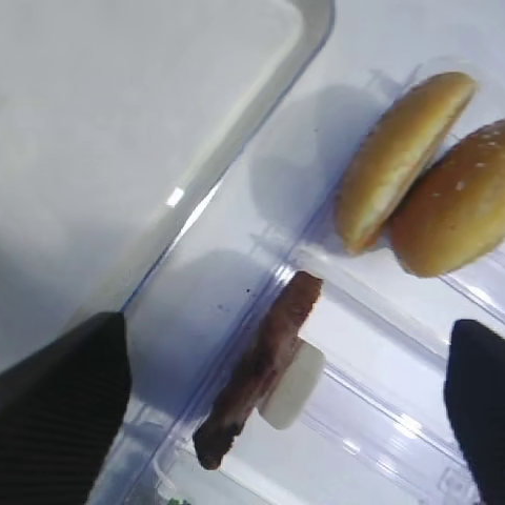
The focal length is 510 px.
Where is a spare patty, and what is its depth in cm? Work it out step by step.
Location: (262, 368)
Opposite edges: (201, 465), (315, 276)
Size in the image = sqrt((315 - 201)^2 + (465 - 276)^2) = 221 px
True size: about 8.6 cm
Distance from the camera = focal length * true size / size in the image = 510 * 8.6 / 221 = 19.8 cm
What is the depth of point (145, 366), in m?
0.270
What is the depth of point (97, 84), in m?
0.274
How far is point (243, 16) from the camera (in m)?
0.291
